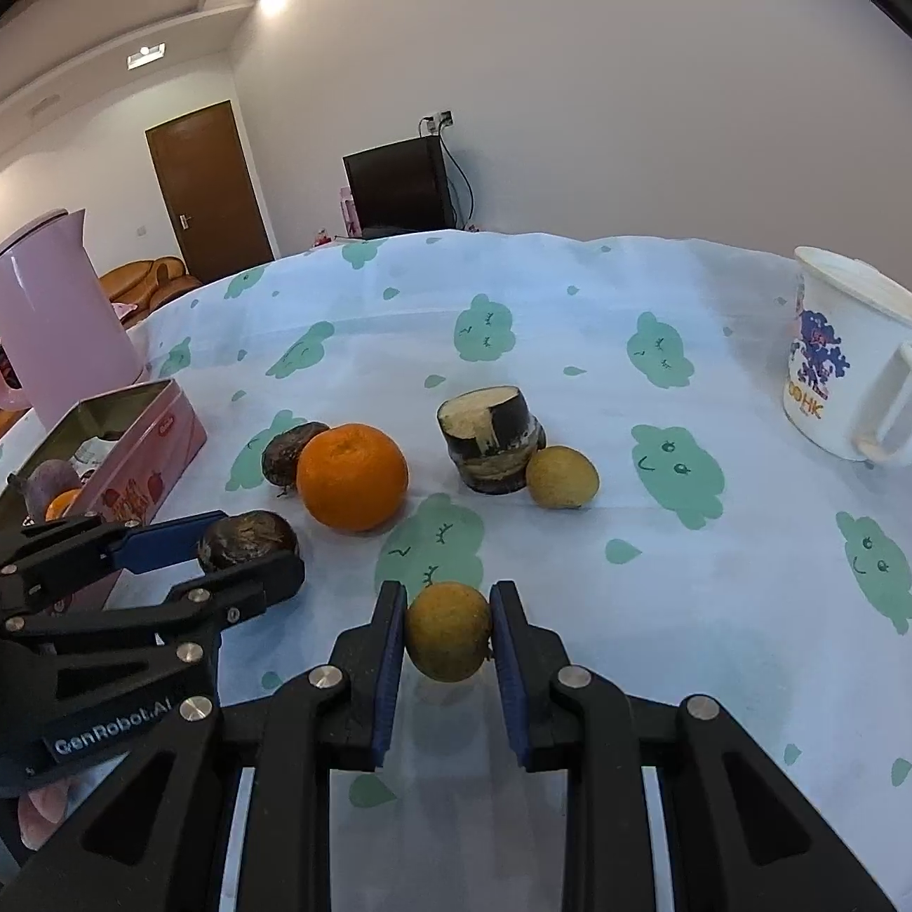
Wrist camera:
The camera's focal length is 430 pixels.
To grasp the small yellowish fruit located at (x=561, y=478), what opening width is needed?
=> approx. 3.0 centimeters
What is the depth value of the dark brown fruit located at (x=284, y=453)?
=> approx. 19.5 centimeters
What is the distance between the camera and the orange?
=> approx. 16.4 centimeters
